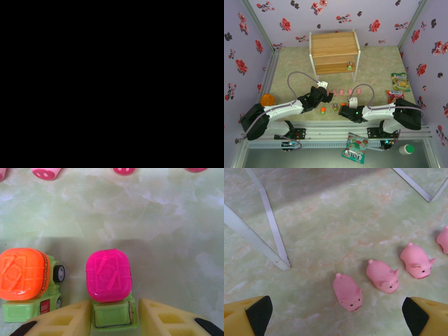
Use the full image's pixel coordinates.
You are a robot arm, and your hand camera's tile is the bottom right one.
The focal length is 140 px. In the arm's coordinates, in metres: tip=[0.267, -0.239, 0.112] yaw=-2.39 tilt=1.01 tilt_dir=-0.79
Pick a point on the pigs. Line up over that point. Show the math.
Pigs: at (347, 292)
Spot straight below the gripper: (340, 309)
Gap right in the picture ≈ 0.009 m
Gap up in the picture ≈ 0.018 m
Picture right, in the arm's axes = (cos(yaw), sin(yaw)) = (cos(-2.39), sin(-2.39)) = (-0.731, -0.683)
Picture up, in the arm's axes = (-sin(yaw), cos(yaw)) = (0.683, -0.731)
Move = gap right × picture right + gap up × picture up = 0.009 × (-0.731, -0.683) + 0.018 × (0.683, -0.731) = (0.006, -0.019) m
Target = tip + move = (0.267, -0.239) + (0.006, -0.019) = (0.273, -0.258) m
Distance to move = √(0.006² + (-0.019)²) = 0.01992 m
Lined up already (within 0.02 m)? 0.01992 < 0.02, so yes
